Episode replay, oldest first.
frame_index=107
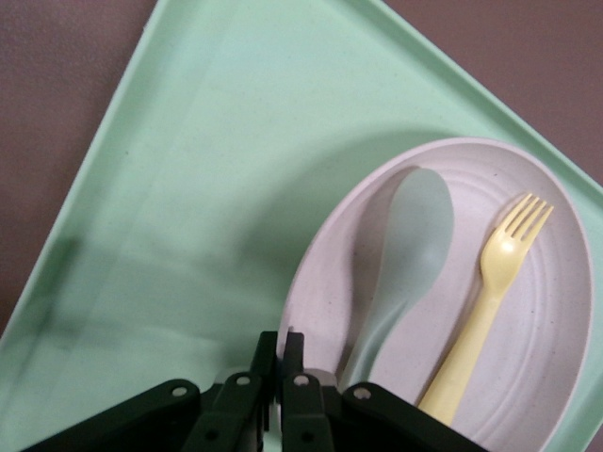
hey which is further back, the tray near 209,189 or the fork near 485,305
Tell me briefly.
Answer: The farther one is the fork.
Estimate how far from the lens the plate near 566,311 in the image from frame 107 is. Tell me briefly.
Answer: Roughly 0.223 m from the viewpoint.
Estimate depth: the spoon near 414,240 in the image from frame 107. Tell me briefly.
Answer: 0.183 m from the camera.
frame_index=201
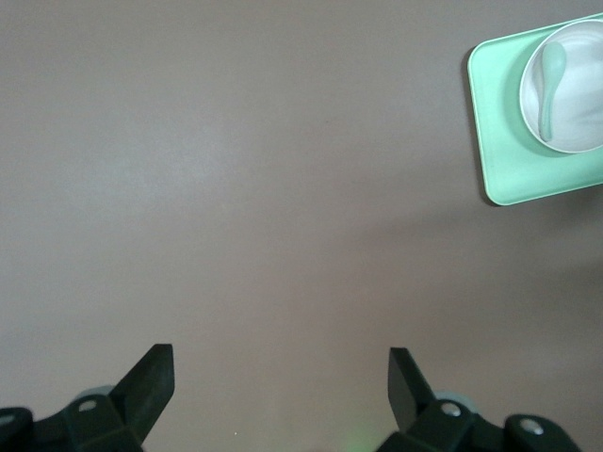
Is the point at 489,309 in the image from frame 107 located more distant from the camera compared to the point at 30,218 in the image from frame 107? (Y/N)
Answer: Y
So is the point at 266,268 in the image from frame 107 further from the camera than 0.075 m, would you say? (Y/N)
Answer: Y
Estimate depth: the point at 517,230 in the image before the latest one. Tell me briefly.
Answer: Somewhere near 0.205 m.
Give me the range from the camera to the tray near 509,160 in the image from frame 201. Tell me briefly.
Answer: Looks like 0.607 m.
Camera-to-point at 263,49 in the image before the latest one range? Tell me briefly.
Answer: I'd say 0.150 m.
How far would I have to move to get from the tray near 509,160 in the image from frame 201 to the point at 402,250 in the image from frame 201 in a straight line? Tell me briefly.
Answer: About 0.231 m apart.
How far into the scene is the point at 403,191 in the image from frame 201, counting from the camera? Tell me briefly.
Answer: 0.615 m.
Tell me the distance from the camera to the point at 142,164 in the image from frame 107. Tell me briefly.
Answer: About 0.147 m.
